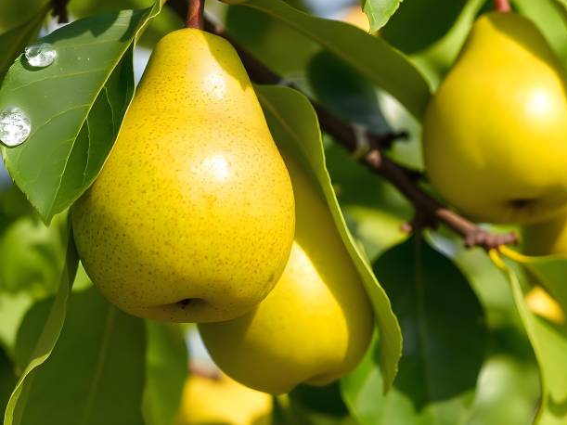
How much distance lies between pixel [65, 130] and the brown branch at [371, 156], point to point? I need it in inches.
About 6.9 inches apart.
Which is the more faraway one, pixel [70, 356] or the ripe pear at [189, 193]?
It would be pixel [70, 356].
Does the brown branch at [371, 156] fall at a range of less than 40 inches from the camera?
yep
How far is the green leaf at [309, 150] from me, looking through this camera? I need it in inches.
It's roughly 19.9 inches from the lens.
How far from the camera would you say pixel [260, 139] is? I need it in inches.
Pixel [260, 139] sits about 18.6 inches away.
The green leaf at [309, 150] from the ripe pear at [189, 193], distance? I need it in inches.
About 2.7 inches.
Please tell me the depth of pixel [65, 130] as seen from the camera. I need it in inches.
I'd say 18.2 inches.
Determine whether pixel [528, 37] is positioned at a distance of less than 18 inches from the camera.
nope
